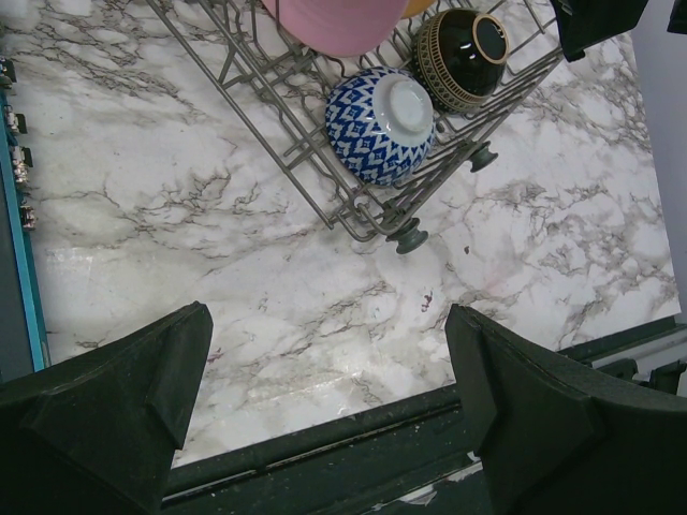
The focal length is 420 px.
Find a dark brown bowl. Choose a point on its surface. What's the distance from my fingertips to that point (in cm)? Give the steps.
Where the fingertips would meet: at (327, 316), depth ≈ 14.9 cm
Dark brown bowl: at (462, 43), depth ≈ 42.3 cm
Ahead = object depth - fingertip depth = 42.3 - 14.9 = 27.4 cm
Right of the fingertips ≈ 12.3 cm
Down from the fingertips ≈ -24.1 cm
Total distance = √(ahead² + right² + down²) = √(27.4² + 12.3² + (-24.1)²) = 38.5 cm
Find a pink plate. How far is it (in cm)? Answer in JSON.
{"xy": [337, 27], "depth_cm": 34.9}
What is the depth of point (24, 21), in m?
0.300
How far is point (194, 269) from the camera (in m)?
0.337
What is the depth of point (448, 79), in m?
0.437
